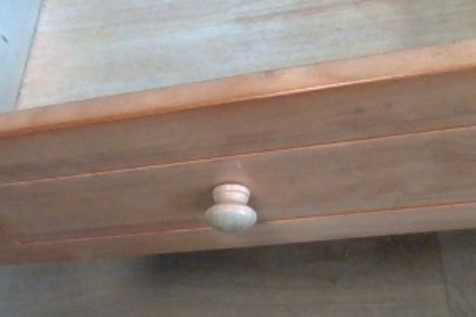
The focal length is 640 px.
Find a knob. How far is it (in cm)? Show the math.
Pixel: (228, 209)
Endpoints: (231, 183), (231, 231)
Size in pixels = 231 - 183 = 48 px
True size ≈ 2.3 cm
Depth = focal length * true size / size in pixels = 640 * 2.3 / 48 = 30.7 cm
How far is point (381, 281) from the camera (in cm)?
60.9
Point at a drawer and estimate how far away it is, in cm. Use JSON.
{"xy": [308, 161], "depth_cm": 29.0}
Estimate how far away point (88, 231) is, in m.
0.37
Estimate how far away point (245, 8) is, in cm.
43.0
